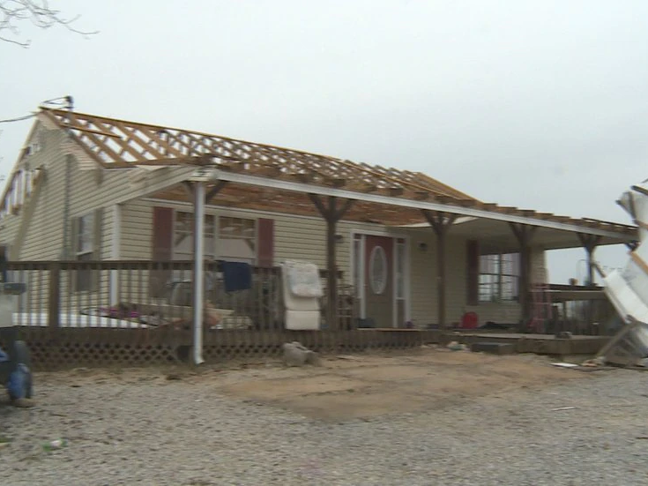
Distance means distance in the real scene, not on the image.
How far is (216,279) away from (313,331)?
1.88 metres

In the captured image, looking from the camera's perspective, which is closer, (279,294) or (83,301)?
(279,294)

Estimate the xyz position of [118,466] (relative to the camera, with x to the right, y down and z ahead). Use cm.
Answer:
(-150, 163, 531)

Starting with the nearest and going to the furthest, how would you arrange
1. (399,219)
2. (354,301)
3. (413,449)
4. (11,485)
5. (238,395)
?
(11,485) < (413,449) < (238,395) < (354,301) < (399,219)

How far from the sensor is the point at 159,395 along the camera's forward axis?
7.85 metres

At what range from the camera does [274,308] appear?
10993mm

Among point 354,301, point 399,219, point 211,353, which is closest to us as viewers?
point 211,353

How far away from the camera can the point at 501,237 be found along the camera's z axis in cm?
1846

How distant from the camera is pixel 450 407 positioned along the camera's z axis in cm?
753

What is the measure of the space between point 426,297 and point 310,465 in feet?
39.9

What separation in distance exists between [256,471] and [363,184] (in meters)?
7.47

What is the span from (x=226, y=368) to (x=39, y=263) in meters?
3.05

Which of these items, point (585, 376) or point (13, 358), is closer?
point (13, 358)

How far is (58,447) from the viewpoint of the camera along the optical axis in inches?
224

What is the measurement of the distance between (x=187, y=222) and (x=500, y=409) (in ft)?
25.3

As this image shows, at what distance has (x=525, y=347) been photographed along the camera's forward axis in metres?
12.8

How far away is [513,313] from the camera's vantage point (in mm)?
18987

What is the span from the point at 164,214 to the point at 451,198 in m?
5.28

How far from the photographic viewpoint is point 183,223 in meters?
13.5

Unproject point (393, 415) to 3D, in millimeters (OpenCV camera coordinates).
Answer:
(686, 1700, 7098)

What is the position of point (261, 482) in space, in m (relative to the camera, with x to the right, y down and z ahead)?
(-0.44, 1.67, 5.04)

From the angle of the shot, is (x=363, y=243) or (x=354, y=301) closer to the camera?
(x=354, y=301)

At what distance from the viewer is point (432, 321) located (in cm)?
1750
